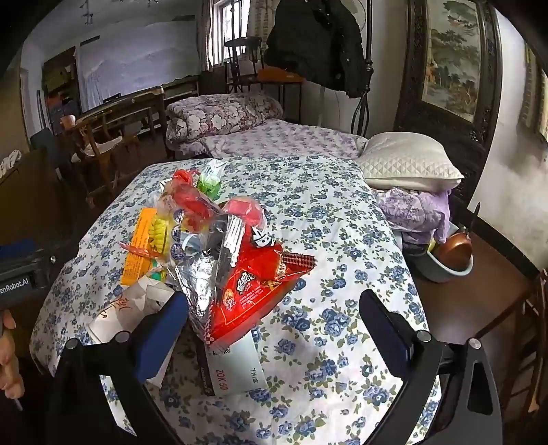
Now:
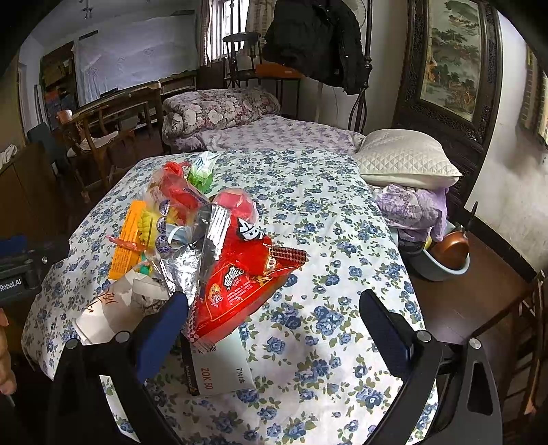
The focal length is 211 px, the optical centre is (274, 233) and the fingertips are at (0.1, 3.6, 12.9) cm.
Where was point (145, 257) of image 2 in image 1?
[157, 263]
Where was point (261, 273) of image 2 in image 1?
[272, 278]
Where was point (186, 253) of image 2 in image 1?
[200, 260]
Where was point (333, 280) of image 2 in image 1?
[340, 284]
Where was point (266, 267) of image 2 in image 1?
[277, 272]
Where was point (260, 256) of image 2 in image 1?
[271, 262]
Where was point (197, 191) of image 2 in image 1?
[208, 199]
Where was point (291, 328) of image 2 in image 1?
[301, 330]
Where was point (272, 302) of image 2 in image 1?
[282, 305]
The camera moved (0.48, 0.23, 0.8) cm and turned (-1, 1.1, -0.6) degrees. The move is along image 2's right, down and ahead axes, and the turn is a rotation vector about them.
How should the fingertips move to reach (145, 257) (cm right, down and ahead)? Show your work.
Match in image 1: (157, 263)
Lens distortion: too large to triangulate
Depth ≈ 19.1 cm
Right of the camera ≈ -13.6 cm
Down from the camera ≈ 2.5 cm
Offset = (right, down, depth) − fingertips = (-13.6, 2.5, 19.1) − (0.1, 3.6, 12.9) = (-13.7, -1.1, 6.2) cm
Between the fingers? no
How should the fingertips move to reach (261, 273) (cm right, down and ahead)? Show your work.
Match in image 1: (272, 278)
Lens distortion: small
Without the rotation = (272, 278) rotated by (1, -1.1, 0.6) degrees = (268, 274)
Disparity in x = 268 − 261 = 7 px, too small to triangulate
Depth ≈ 13.6 cm
Right of the camera = (x − centre x) × depth / focal length = (261 − 274) × 13.6 / 211 = -0.8 cm
Down from the camera = (y − centre y) × depth / focal length = (273 − 233) × 13.6 / 211 = 2.6 cm
Offset = (right, down, depth) − fingertips = (-0.8, 2.6, 13.6) − (0.1, 3.6, 12.9) = (-0.9, -1.0, 0.7) cm
Between the fingers? maybe
